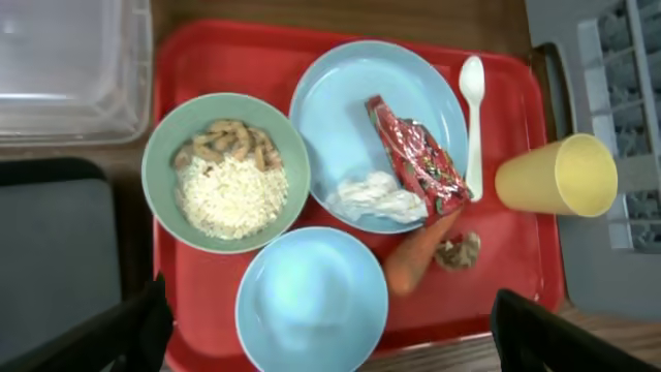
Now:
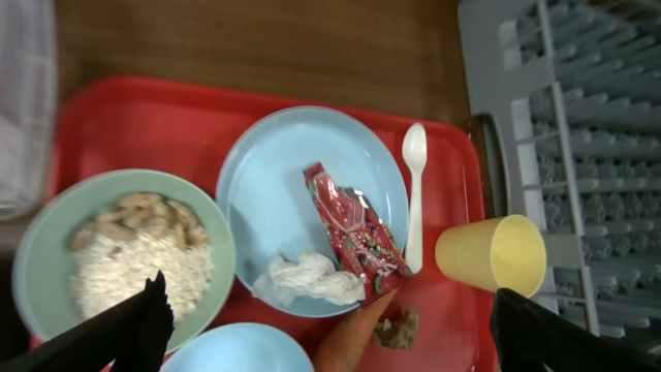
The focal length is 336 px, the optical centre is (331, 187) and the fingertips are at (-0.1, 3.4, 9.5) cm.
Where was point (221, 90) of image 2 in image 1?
[287, 29]
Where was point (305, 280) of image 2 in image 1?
[372, 195]
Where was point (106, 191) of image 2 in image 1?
[199, 117]
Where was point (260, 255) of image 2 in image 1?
[329, 178]
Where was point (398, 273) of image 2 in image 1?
[458, 195]
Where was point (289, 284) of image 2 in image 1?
[358, 199]
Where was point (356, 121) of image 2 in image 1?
[413, 53]
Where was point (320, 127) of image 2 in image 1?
[379, 61]
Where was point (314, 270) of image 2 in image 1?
[380, 186]
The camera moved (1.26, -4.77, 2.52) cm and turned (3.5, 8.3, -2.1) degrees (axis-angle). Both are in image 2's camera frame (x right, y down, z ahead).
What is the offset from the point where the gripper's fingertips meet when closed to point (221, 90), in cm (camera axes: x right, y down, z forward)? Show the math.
In image 1: (287, 29)
Lens distortion: small
Without the rotation = (287, 29) rotated by (-3.5, -8.3, 2.1) degrees = (244, 47)
Disparity in y = 47 - 90 = -43 px
Pixels from centre = 47 - 187 = -140 px
Depth = (focal length * move down - pixels from centre * move ahead) / disparity = (336 * (-4.77) - (-140) * 2.52) / (-43) = (-1602.72 - (-352.8)) / (-43) = -1249.92 / (-43) = 29.1 cm
Right of the camera = (x - centre x) * depth / focal length = (221 - 331) * 29.1 / 336 = -9.5 cm
Down from the camera = (y - centre y) * depth / focal length = (90 - 187) * 29.1 / 336 = -8.4 cm
From the fingertips = (right, down, depth) - fingertips = (-9.5, -8.4, 29.1) - (-0.1, 3.4, 9.5) = (-9.4, -11.8, 19.6) cm
Between the fingers? no
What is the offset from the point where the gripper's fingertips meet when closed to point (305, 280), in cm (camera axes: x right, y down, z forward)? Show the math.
In image 1: (372, 195)
Lens distortion: small
Without the rotation = (372, 195) rotated by (-3.5, -8.3, 2.1) degrees = (322, 216)
Disparity in y = 216 - 280 = -64 px
Pixels from centre = 216 - 187 = 29 px
Depth = (focal length * move down - pixels from centre * move ahead) / disparity = (336 * (-4.77) - 29 * 2.52) / (-64) = (-1602.72 - 73.08) / (-64) = -1675.8 / (-64) = 26.2 cm
Right of the camera = (x - centre x) * depth / focal length = (305 - 331) * 26.2 / 336 = -2.0 cm
Down from the camera = (y - centre y) * depth / focal length = (280 - 187) * 26.2 / 336 = 7.3 cm
From the fingertips = (right, down, depth) - fingertips = (-2.0, 7.3, 26.2) - (-0.1, 3.4, 9.5) = (-1.9, 3.9, 16.7) cm
Between the fingers? no
